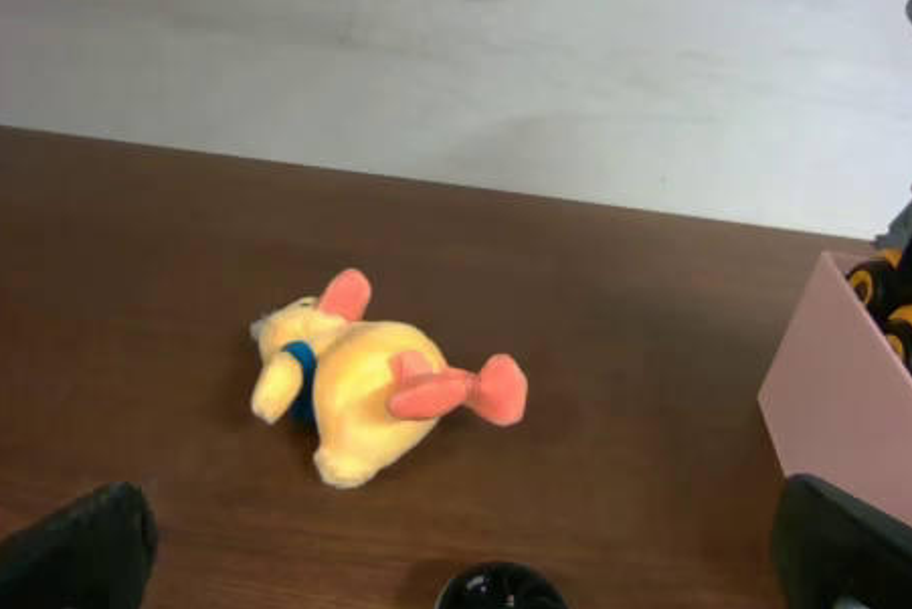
Q: how far to strafe and how far to raise or lower to aim at the black round disc
Measure in cm. A rough figure will do.
A: 1 cm right; 14 cm down
Q: What advance is still needed to bring the fingertips level with the black round disc (cm)? A rough figure will do.
A: About 9 cm
Q: Robot, is the yellow-orange plush toy under 14 cm from your finger tips? Yes or no?
A: No
